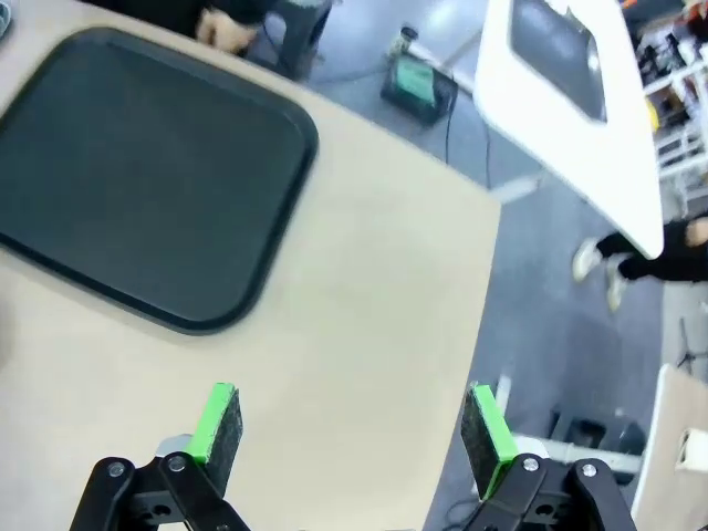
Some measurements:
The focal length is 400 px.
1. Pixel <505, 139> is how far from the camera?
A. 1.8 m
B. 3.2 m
A.
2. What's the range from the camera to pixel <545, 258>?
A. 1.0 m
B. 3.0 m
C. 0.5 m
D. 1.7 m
D.
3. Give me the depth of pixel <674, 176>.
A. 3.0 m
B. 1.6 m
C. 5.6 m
A.
